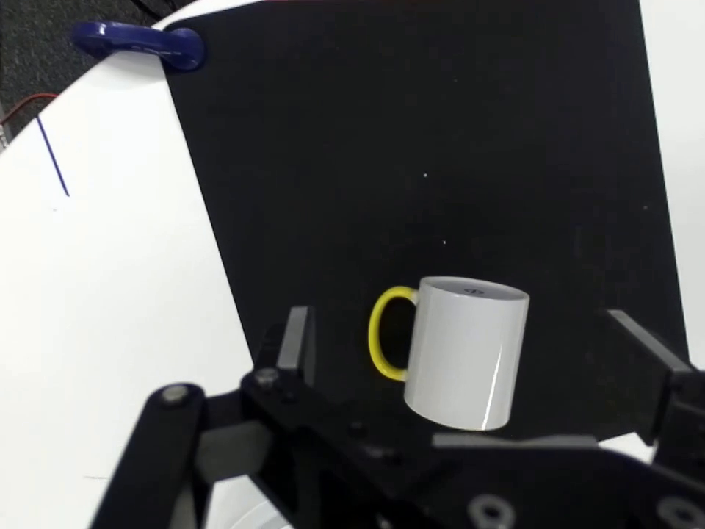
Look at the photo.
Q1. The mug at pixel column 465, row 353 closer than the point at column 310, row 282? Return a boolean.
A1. True

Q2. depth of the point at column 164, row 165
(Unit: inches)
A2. 15.6in

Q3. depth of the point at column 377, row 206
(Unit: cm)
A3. 40.8cm

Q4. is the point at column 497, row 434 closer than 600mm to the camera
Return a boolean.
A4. True

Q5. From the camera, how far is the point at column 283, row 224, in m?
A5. 0.407m

